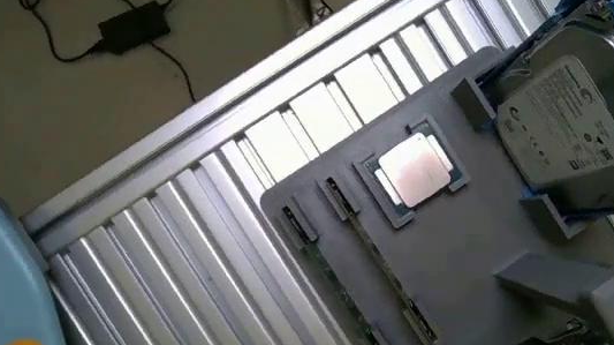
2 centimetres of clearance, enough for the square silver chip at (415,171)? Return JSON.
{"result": false}
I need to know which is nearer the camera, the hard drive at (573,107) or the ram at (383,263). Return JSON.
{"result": "hard drive"}
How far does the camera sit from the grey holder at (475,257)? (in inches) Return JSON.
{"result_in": 13.1}
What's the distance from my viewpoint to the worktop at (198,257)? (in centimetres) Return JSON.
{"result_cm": 34.4}
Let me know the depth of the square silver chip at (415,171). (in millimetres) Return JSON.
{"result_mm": 317}
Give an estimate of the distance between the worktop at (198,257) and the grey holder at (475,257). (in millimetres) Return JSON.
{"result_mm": 206}
